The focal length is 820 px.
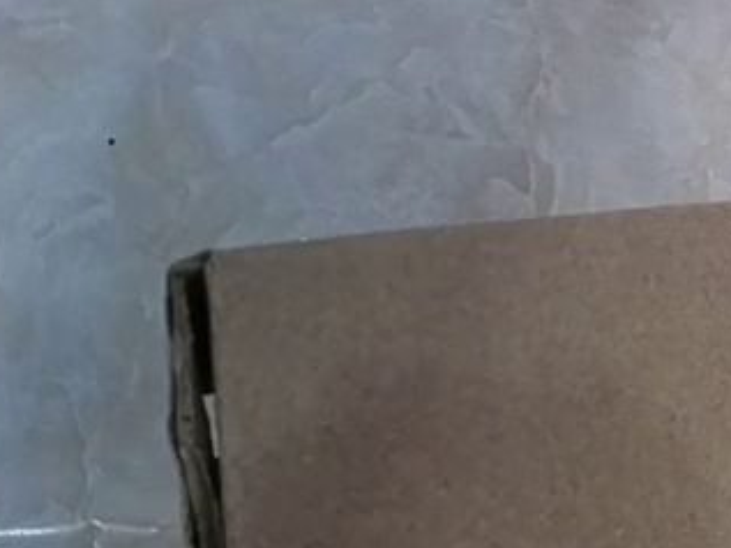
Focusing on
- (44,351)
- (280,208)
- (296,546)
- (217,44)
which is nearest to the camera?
(296,546)

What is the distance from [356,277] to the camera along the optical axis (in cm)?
6.9

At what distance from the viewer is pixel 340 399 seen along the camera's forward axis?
62 millimetres

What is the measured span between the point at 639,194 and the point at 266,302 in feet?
0.535

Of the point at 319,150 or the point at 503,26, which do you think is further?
the point at 503,26

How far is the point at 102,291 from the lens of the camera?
17.4 centimetres

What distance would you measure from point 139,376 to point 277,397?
113 millimetres

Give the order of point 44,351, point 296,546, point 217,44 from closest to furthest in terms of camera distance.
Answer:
point 296,546 < point 44,351 < point 217,44

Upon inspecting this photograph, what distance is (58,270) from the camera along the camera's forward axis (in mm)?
175

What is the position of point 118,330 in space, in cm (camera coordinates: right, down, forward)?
(-5.3, 1.2, 17.0)

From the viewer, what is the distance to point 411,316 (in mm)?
67

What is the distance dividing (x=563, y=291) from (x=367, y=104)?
0.478 ft

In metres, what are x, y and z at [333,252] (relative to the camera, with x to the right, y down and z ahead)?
(-0.003, -0.002, 0.070)

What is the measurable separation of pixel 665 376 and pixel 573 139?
0.153 m

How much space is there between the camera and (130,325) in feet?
0.562

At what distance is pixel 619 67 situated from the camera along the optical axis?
227 mm

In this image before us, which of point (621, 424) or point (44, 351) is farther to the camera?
point (44, 351)

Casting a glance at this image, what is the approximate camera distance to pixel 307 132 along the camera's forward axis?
0.202 m

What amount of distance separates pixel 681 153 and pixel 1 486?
190 mm

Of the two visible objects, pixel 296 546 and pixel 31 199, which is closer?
pixel 296 546

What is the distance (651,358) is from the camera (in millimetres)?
68

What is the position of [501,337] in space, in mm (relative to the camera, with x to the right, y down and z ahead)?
(11, 5, 67)
